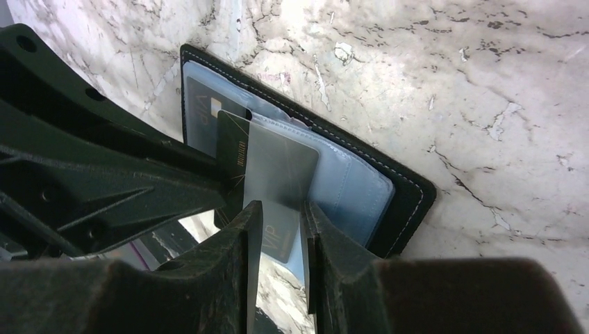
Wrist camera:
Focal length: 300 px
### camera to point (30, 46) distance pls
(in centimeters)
13.8

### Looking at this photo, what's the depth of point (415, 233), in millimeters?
123

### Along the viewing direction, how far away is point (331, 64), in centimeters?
12.0

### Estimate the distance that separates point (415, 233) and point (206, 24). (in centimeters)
14.7

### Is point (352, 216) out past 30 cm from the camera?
nope

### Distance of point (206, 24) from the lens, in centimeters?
16.1

